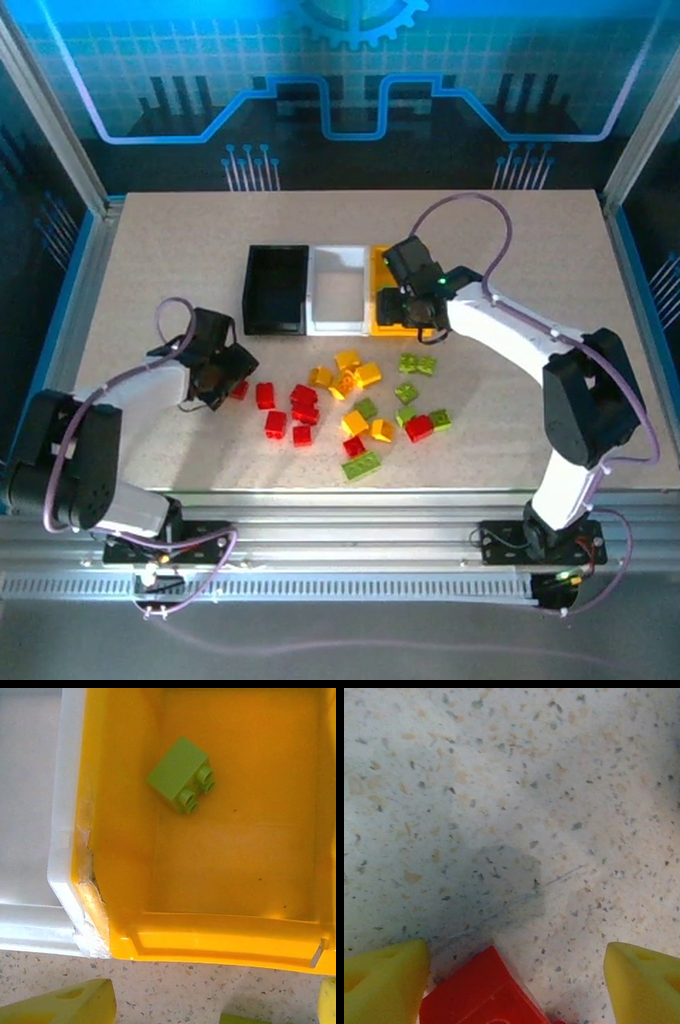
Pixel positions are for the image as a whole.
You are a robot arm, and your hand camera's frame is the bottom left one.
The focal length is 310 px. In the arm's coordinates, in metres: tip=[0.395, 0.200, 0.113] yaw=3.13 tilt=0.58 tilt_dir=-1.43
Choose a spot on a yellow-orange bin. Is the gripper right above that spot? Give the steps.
Yellow-orange bin: at (226, 943)
Going straight down, the gripper lands at: (228, 961)
Gap right in the image ≈ 0.000 m
Gap up in the image ≈ 0.010 m
Image right, in the arm's axes = (cos(yaw), sin(yaw)) = (cos(3.13), sin(3.13)) = (-1.000, 0.012)
Image up, in the arm's axes = (-sin(yaw), cos(yaw)) = (-0.012, -1.000)
Move = gap right × image right + gap up × image up = 0.000 × (-1.000, 0.012) + 0.010 × (-0.012, -1.000) = (0.000, -0.010) m
Goal = tip + move = (0.395, 0.200) + (0.000, -0.010) = (0.395, 0.190) m
Length of the move = √(0.000² + (-0.010)²) = 0.010 m
Lined up (within 0.02 m)? 0.010 < 0.02, so yes
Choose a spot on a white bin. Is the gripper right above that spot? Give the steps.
White bin: at (11, 915)
Going straight down, the gripper lands at: (228, 961)
Gap right in the image ≈ -0.113 m
Gap up in the image ≈ 0.025 m
Image right, in the arm's axes = (cos(yaw), sin(yaw)) = (cos(3.13), sin(3.13)) = (-1.000, 0.012)
Image up, in the arm's axes = (-sin(yaw), cos(yaw)) = (-0.012, -1.000)
Move = gap right × image right + gap up × image up = -0.113 × (-1.000, 0.012) + 0.025 × (-0.012, -1.000) = (0.113, -0.026) m
Goal = tip + move = (0.395, 0.200) + (0.113, -0.026) = (0.508, 0.174) m
Length of the move = √(0.113² + (-0.026)²) = 0.116 m
Lined up (within 0.02 m)? 0.116 ≥ 0.02, so no
